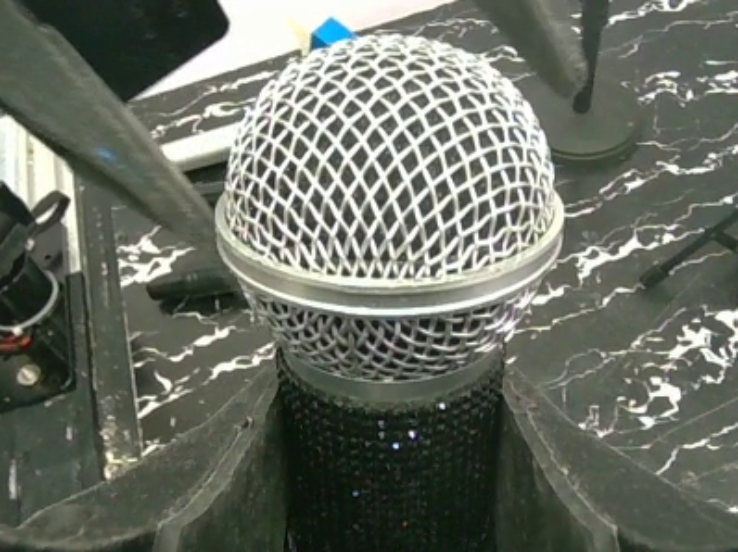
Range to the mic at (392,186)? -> 3.8 inches.
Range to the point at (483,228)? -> 3.9 inches.
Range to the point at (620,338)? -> 21.8 inches.
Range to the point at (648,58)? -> 28.9 inches.
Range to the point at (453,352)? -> 4.3 inches.
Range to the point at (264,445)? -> 4.5 inches.
